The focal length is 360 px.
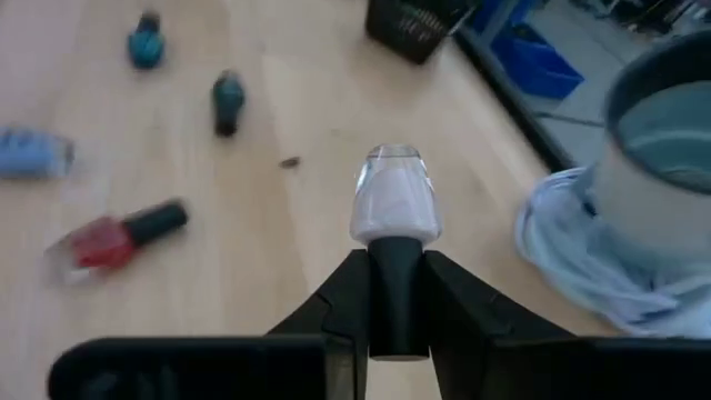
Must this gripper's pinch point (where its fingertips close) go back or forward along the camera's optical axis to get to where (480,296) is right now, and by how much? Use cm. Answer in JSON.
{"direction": "back", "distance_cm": 3.5}

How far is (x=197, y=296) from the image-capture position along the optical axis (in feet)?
0.617

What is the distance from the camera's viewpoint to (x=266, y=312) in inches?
7.72

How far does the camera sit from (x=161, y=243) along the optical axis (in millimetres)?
198

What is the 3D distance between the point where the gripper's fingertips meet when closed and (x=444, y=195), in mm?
214

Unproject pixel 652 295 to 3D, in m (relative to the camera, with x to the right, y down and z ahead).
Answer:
(0.201, 0.063, 0.242)

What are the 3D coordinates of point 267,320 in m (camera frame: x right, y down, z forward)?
(-0.049, 0.064, 0.193)

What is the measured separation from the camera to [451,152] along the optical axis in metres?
0.355

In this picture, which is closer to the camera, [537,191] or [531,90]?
[537,191]

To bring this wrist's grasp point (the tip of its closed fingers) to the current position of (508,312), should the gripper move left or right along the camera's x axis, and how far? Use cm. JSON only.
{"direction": "right", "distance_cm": 1.7}

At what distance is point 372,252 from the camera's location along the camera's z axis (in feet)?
0.330

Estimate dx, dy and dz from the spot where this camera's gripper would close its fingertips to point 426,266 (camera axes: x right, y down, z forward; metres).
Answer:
(0.007, -0.002, -0.016)

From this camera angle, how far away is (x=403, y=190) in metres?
0.106

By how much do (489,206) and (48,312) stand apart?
310mm

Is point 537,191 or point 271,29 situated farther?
point 271,29

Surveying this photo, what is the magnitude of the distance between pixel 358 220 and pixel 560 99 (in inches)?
128.68

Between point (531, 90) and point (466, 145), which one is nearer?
point (466, 145)

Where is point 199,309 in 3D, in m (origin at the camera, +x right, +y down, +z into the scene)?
(-0.082, 0.056, 0.185)

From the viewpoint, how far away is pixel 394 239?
10.0cm

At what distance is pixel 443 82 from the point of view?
17.49 inches

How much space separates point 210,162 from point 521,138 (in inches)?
13.80

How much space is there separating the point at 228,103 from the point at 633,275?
0.319 m

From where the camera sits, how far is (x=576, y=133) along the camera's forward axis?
261.0 centimetres

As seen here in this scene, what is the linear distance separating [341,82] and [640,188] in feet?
0.868

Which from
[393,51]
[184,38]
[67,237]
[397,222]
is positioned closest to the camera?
[397,222]

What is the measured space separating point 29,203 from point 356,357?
0.213 meters

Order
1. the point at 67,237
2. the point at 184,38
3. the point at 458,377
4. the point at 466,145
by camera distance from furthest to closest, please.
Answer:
the point at 466,145 > the point at 184,38 > the point at 67,237 > the point at 458,377
